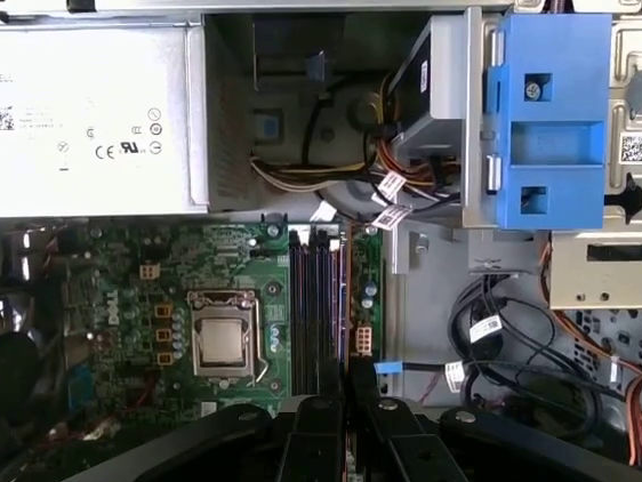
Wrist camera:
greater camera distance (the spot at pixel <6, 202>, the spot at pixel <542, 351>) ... the spot at pixel <542, 351>
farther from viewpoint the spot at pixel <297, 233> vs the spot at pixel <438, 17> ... the spot at pixel <297, 233>
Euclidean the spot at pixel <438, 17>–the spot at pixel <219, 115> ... 10.5 cm
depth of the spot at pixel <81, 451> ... 31.1 cm
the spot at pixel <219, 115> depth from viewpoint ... 21.5 cm
